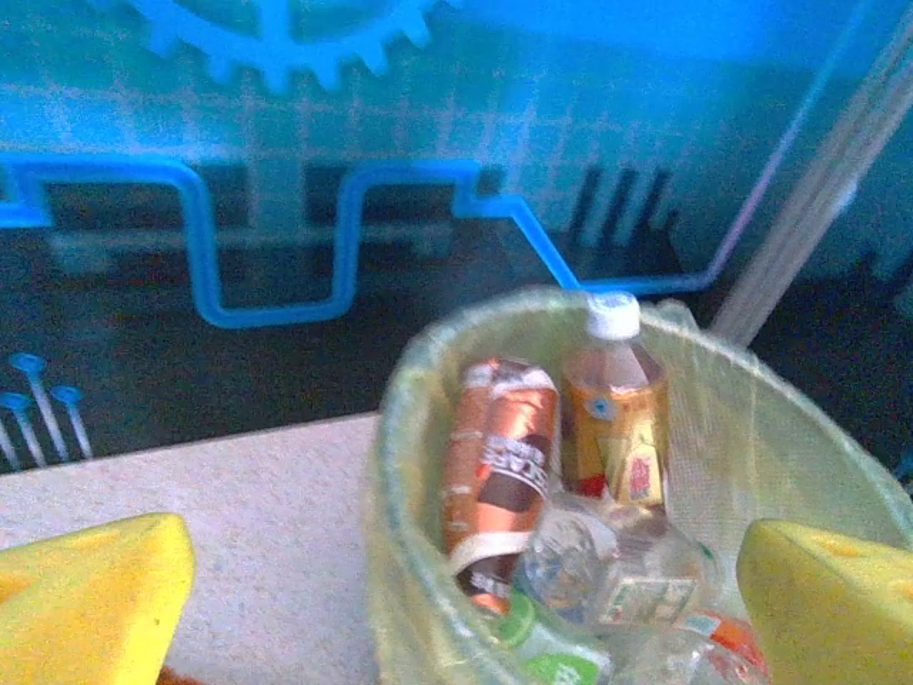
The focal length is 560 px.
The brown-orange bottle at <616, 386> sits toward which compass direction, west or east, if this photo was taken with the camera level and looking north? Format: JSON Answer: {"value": "east"}
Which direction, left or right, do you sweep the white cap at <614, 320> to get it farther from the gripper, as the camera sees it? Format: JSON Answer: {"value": "right"}
